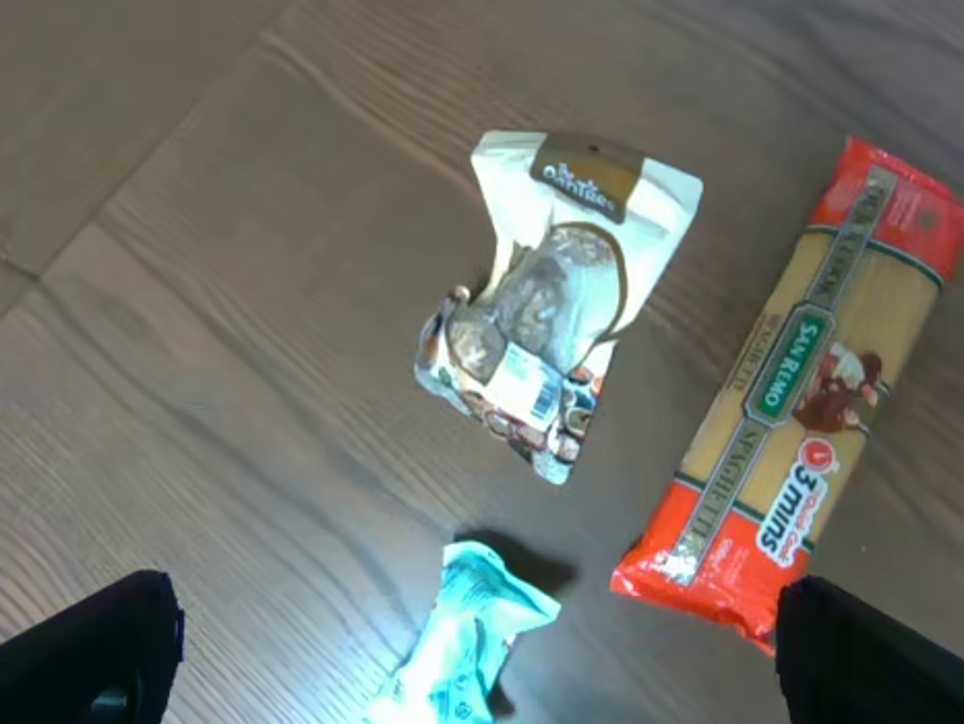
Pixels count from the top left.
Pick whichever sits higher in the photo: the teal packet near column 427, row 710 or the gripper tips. The gripper tips.
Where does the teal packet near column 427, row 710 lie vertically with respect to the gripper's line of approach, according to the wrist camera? Down 0.261 meters.
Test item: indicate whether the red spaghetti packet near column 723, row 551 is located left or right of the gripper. Right.
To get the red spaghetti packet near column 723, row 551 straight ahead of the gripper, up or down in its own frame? Down.
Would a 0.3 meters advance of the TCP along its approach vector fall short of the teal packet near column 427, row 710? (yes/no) No.
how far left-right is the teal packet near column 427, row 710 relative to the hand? Left 0.027 meters.
